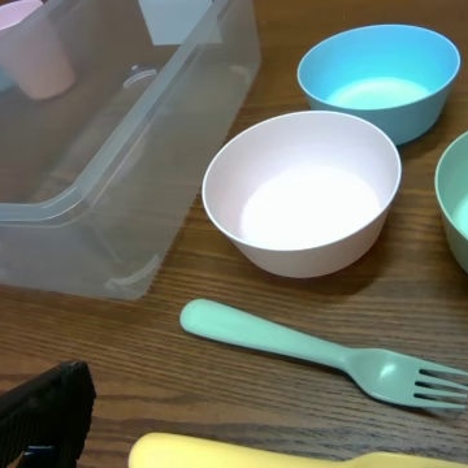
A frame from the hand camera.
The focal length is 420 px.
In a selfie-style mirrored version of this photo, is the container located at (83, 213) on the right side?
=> yes
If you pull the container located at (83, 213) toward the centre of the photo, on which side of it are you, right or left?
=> right
